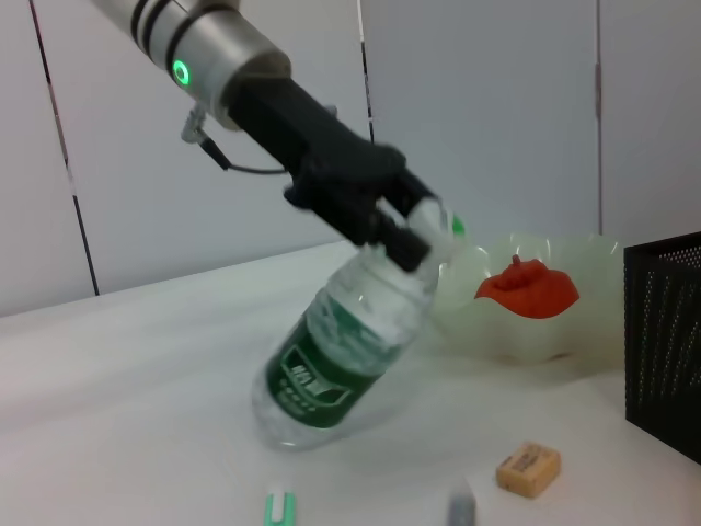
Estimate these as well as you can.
(1) Please give distance of the pen holder seen at (668, 330) from the fruit plate seen at (515, 334).
[A] 7.9 cm [B] 12.5 cm [C] 19.9 cm
Solution: B
(2) what depth is the pen holder at
[A] 36.0 cm [B] 51.0 cm
Solution: A
(3) Give an estimate of the overall length of the eraser.
[A] 13.8 cm [B] 6.9 cm [C] 3.5 cm [D] 27.5 cm
Solution: C
(4) Give me the depth of the fruit plate.
[A] 47.1 cm [B] 21.6 cm [C] 102.8 cm
Solution: A
